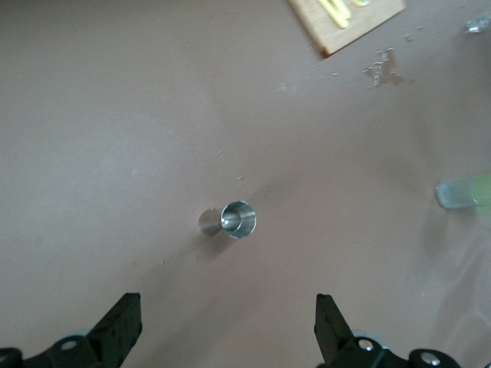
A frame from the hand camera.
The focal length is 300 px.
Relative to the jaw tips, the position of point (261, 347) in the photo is lower.
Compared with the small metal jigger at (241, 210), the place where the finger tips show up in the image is lower.
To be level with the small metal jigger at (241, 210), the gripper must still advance 22.6 centimetres.
